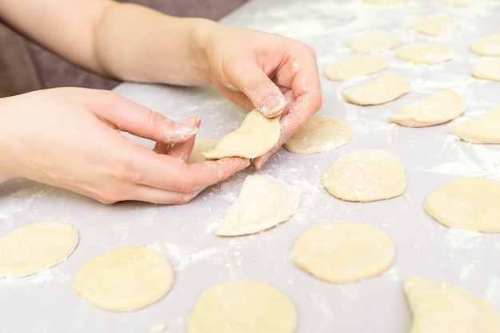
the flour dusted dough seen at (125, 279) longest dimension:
2.9 inches
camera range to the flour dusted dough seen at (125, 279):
21.5 inches
